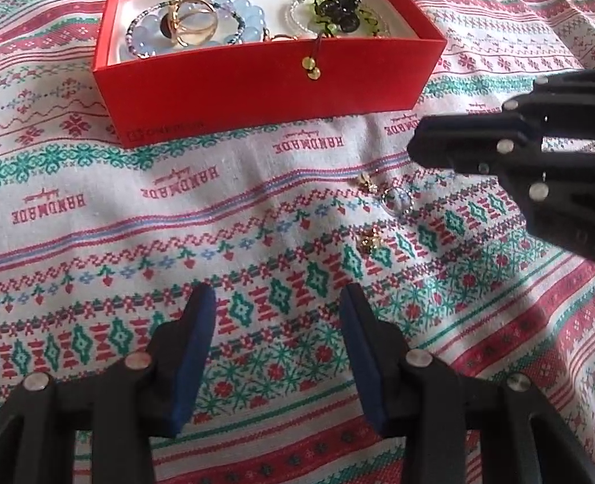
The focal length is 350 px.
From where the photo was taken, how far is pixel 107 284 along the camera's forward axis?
137mm

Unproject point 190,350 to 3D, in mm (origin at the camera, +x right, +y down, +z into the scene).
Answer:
(-27, 28, 85)

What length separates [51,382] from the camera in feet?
0.209

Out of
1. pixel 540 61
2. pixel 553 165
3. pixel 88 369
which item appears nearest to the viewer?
pixel 553 165

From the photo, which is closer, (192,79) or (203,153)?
(192,79)

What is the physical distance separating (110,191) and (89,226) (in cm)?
2.0

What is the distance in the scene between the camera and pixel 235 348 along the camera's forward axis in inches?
5.53

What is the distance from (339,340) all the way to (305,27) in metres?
0.165

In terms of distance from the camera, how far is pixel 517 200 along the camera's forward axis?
4.07 inches

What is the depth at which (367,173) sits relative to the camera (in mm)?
188

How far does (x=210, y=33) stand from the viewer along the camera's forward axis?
6.02 inches

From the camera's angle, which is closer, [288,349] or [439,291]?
[288,349]

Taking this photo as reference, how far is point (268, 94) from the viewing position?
0.162 metres

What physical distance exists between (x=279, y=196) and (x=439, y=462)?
0.137 metres

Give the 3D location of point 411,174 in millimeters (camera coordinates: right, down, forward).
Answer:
(66, -37, 191)

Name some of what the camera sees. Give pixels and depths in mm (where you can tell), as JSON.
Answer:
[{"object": "ring", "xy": [396, 200]}, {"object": "red box", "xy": [259, 91], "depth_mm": 160}]

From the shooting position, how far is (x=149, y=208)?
154 mm

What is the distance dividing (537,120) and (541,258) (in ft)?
0.280
